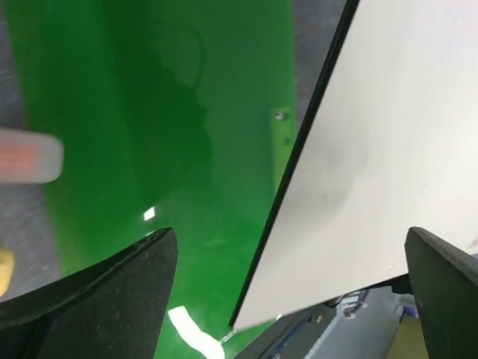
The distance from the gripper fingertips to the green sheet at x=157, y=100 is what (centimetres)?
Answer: 15.6
